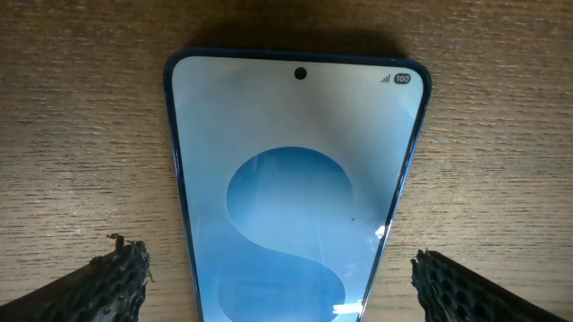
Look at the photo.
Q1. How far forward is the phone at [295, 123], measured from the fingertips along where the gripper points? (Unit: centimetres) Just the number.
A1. 1.3

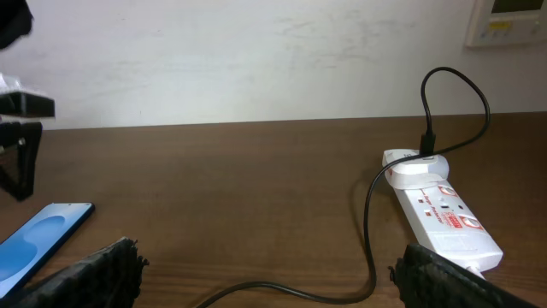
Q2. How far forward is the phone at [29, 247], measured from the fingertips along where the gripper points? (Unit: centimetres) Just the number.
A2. 17.4

